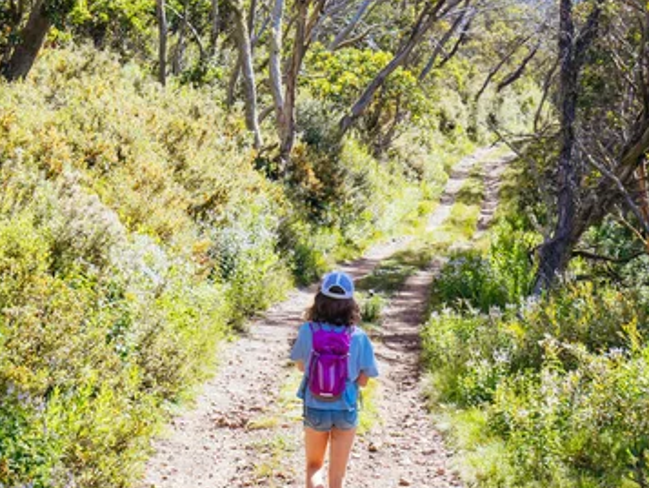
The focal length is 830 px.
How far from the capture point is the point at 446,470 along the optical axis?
684 centimetres

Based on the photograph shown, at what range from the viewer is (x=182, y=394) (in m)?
7.80

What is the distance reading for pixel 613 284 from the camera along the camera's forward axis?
561 inches

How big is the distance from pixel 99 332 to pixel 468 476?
3.14 m

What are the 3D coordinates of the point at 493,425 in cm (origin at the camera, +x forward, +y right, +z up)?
(734, 151, -161)

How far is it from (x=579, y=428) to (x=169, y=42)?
19926 mm

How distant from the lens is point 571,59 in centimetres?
1126

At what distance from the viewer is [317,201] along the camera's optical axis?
60.5 feet

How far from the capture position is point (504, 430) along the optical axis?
7212 mm

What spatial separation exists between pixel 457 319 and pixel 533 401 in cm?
377

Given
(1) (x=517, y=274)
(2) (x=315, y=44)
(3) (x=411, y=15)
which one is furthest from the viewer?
(3) (x=411, y=15)

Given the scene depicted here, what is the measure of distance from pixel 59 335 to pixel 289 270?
8348mm

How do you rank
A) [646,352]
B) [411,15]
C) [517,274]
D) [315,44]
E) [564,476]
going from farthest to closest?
[411,15]
[315,44]
[517,274]
[646,352]
[564,476]

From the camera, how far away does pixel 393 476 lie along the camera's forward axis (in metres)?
6.74

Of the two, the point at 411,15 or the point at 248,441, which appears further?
the point at 411,15

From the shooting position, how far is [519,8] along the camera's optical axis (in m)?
25.6

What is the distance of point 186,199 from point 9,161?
10.7 feet

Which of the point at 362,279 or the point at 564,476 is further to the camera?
the point at 362,279

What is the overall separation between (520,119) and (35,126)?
4180cm

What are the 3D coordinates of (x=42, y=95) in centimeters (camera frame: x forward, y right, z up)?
(1247, -417, 219)

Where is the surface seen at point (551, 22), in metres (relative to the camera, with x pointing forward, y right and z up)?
(17.77, 4.83, 4.68)

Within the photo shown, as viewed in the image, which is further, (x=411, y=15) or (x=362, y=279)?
(x=411, y=15)

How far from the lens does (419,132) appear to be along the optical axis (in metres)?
32.4
